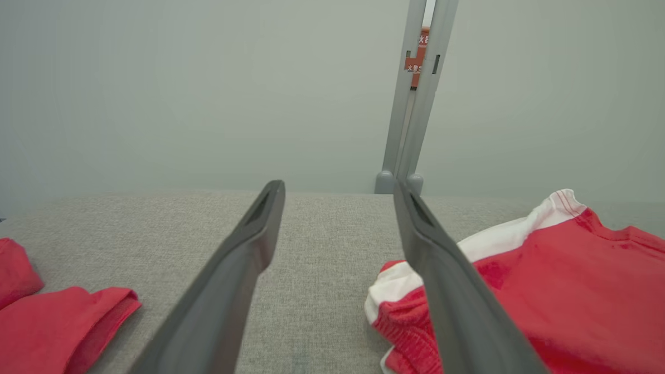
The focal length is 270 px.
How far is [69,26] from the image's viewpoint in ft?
1.48

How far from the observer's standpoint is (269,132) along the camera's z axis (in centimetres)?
57.7

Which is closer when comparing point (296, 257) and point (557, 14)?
point (296, 257)

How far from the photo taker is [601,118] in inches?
22.45

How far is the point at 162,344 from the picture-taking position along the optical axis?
52mm

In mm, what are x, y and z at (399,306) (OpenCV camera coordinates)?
(36, 63, 146)

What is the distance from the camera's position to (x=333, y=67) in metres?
0.51

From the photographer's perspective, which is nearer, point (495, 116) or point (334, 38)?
point (334, 38)

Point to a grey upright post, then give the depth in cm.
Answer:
[414, 94], 54.5 cm

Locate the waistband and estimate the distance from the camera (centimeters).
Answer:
(403, 317), 14.3 centimeters

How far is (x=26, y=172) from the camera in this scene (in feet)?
1.97

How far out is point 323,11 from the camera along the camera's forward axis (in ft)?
1.51

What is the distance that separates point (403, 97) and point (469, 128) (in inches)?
6.32

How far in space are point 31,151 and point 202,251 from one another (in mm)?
675

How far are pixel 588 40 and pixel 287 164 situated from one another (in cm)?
64.5

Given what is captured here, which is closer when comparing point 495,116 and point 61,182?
point 495,116

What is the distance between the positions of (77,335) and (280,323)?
107mm

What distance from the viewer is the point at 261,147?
595 millimetres

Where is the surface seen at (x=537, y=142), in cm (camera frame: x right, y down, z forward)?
(45.9, -9.9, 59.7)
